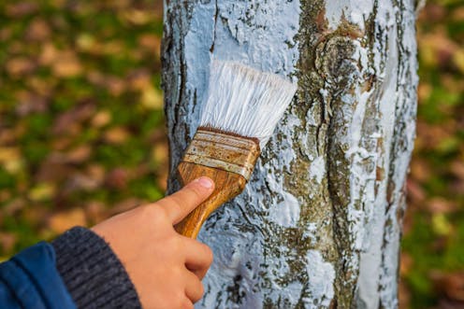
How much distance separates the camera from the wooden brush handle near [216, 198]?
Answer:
60.0 cm
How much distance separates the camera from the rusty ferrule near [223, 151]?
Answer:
61.4 cm
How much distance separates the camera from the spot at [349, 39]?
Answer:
60.3 cm
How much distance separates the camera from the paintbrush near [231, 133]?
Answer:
62.9 cm
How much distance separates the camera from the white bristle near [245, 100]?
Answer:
64.4 cm
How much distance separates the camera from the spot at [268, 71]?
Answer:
61.9 cm
